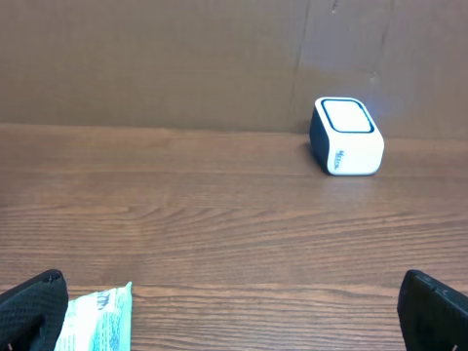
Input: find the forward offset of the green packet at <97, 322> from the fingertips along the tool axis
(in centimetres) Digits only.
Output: 8.8
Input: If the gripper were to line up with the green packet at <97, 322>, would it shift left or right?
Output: left
